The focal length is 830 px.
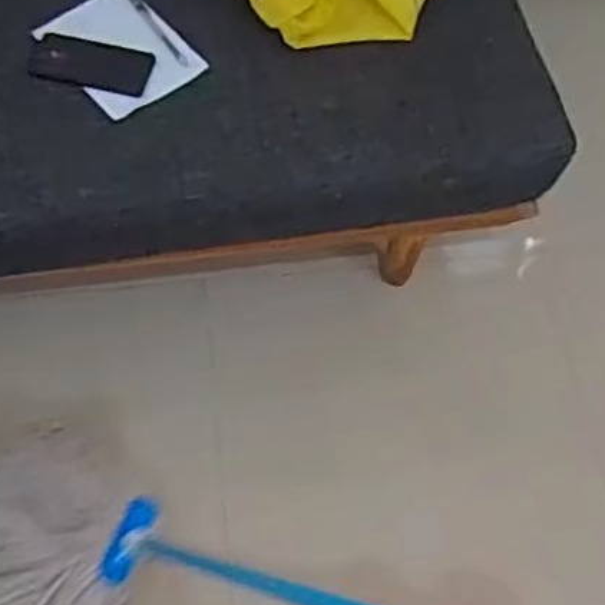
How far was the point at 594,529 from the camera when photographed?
4.580 feet

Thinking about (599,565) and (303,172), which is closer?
(303,172)

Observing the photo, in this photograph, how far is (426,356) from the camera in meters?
1.399

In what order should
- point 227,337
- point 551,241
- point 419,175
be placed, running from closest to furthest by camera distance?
point 419,175 → point 227,337 → point 551,241

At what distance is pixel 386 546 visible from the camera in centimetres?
131.9

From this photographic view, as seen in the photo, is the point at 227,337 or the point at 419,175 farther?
the point at 227,337

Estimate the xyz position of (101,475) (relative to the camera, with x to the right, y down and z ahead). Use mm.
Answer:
(-310, 266, 1264)

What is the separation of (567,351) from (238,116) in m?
0.726

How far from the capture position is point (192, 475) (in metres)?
1.334

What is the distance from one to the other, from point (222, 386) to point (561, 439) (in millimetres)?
581

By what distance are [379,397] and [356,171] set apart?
42.8 cm

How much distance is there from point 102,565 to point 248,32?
2.630 ft

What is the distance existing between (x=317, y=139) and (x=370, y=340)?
0.410m

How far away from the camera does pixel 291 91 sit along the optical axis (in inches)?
44.74

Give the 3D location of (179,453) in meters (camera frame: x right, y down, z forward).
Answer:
(-0.200, 0.246, 1.339)

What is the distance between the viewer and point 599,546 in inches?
54.22

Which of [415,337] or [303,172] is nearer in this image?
[303,172]

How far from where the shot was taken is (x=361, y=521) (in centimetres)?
133.3

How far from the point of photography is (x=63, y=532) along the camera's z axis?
119.9 centimetres

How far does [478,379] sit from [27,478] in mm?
769

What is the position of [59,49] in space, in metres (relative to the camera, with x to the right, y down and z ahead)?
(-0.350, -0.364, 1.179)

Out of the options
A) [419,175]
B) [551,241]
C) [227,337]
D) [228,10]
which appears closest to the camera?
[419,175]

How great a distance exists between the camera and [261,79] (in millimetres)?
1151
